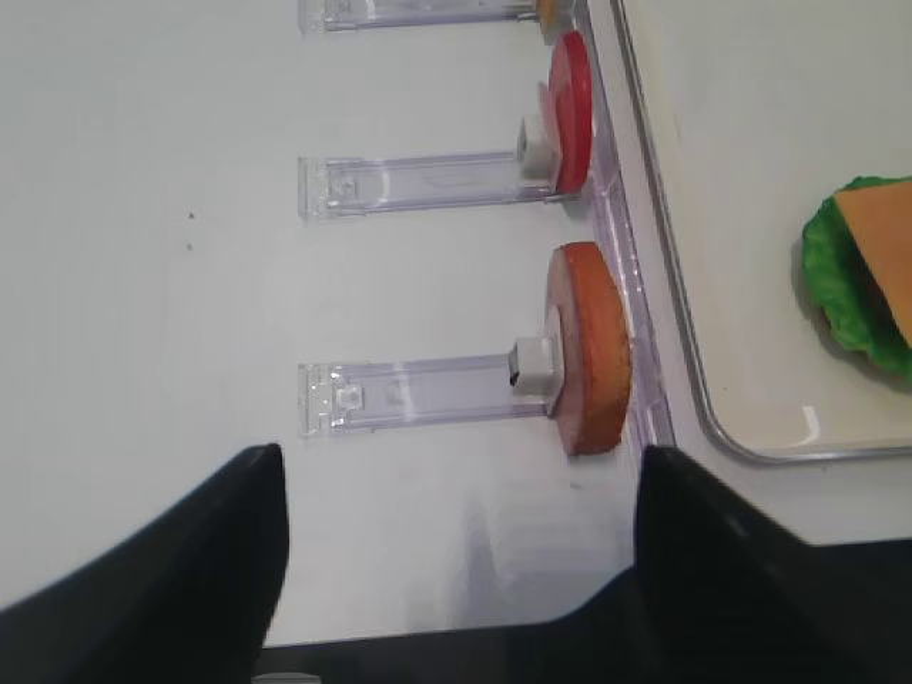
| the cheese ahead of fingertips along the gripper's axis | 235mm. |
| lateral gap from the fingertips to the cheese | 207mm right. |
